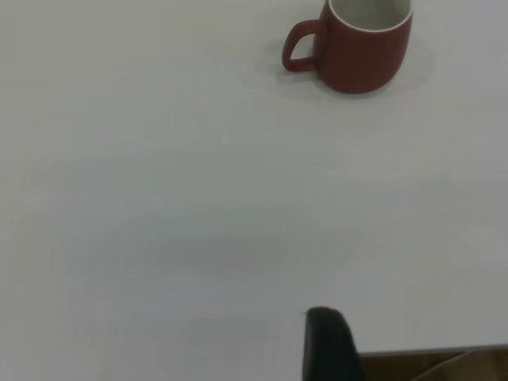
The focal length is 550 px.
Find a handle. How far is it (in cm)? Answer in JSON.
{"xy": [304, 29], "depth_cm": 52.2}
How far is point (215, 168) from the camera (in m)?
0.54
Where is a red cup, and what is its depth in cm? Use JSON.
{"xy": [361, 35], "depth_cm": 49.2}
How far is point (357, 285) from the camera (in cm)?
48.4
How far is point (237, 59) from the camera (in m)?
0.59
